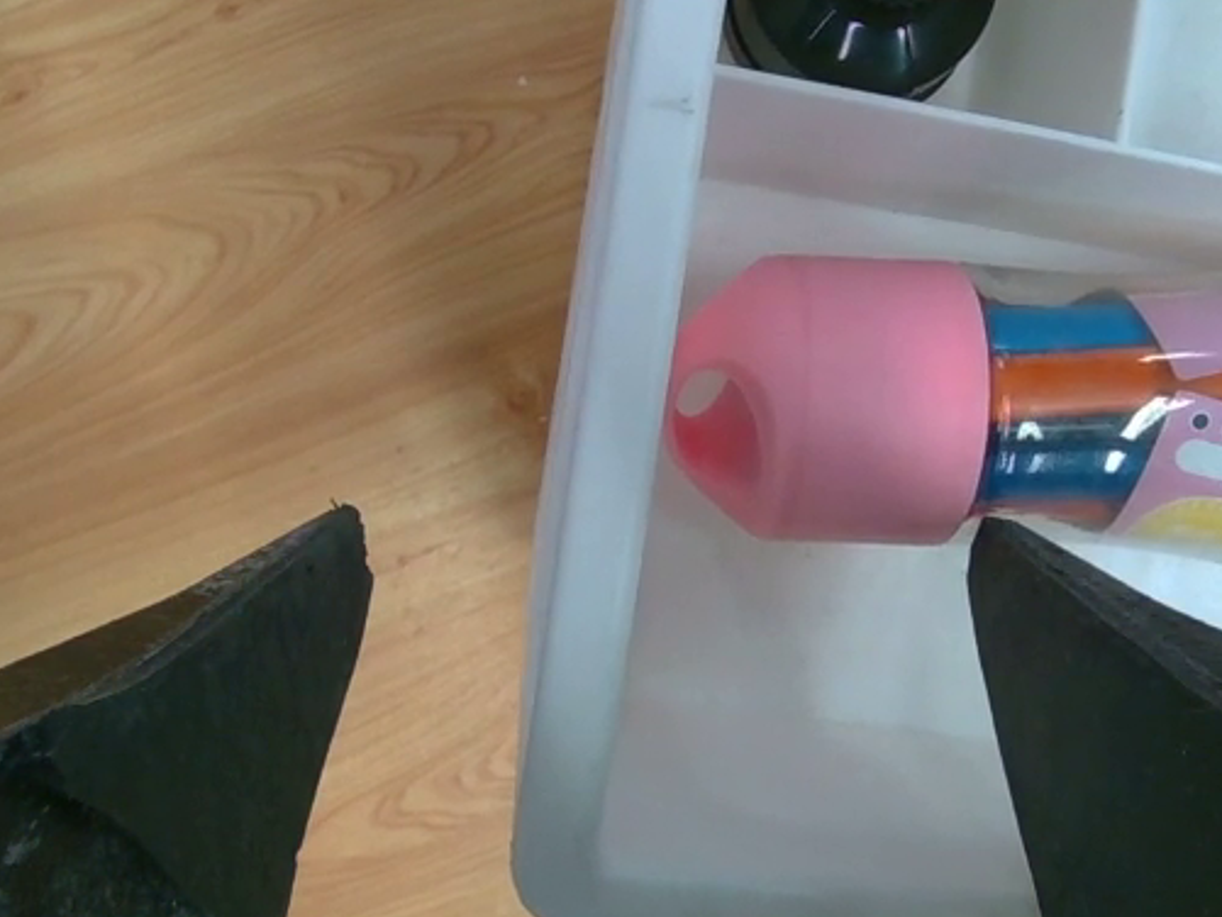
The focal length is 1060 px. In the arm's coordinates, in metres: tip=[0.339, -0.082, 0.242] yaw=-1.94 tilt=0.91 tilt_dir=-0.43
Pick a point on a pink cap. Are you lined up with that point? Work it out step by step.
Pink cap: pixel (835, 449)
Spot straight below the gripper: (655, 522)
Gap right in the image ≈ 0.022 m
Gap up in the image ≈ 0.013 m
Image right, in the arm's axes = (cos(yaw), sin(yaw)) = (cos(-1.94), sin(-1.94)) = (-0.361, -0.933)
Image up, in the arm's axes = (-sin(yaw), cos(yaw)) = (0.933, -0.361)
Move = gap right × image right + gap up × image up = 0.022 × (-0.361, -0.933) + 0.013 × (0.933, -0.361) = (0.004, -0.025) m
Target = tip + move = (0.339, -0.082) + (0.004, -0.025) = (0.343, -0.107) m
Length of the move = √(0.004² + (-0.025)²) = 0.025 m
Lined up (within 0.02 m)? 0.025 ≥ 0.02, so no
